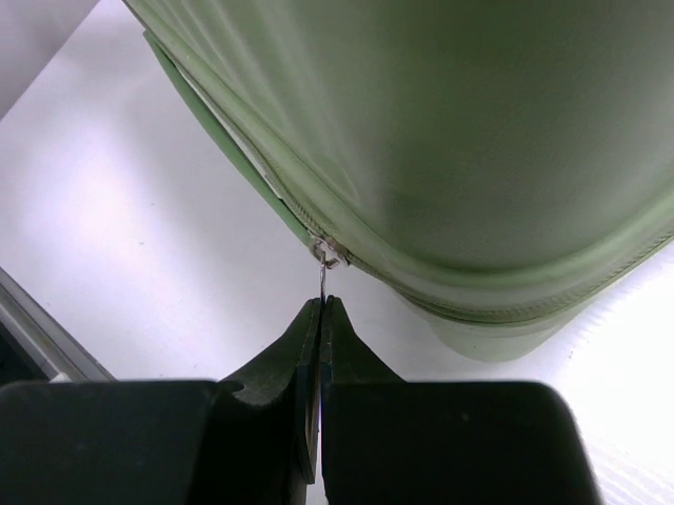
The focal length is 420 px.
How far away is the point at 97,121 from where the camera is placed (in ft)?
1.380

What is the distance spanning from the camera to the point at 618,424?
19.2 centimetres

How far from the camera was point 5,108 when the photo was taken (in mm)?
502

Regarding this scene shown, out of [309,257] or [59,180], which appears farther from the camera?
[59,180]

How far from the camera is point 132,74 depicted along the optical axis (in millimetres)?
430

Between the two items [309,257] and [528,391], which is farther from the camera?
[309,257]

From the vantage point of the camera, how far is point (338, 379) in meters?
0.079

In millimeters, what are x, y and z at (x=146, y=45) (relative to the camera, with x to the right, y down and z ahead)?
(-205, -224, 439)

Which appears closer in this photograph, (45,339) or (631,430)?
(631,430)

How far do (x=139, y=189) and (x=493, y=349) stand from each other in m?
0.311

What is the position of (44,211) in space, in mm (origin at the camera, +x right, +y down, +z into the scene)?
(-283, -42, 396)

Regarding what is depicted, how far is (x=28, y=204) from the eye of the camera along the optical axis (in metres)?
0.410

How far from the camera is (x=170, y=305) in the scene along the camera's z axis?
0.304 meters

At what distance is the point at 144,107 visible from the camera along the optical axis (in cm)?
40.2

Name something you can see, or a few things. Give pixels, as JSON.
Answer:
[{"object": "slider", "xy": [329, 253]}]

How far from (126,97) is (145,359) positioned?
27.7cm

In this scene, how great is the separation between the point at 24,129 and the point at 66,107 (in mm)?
62
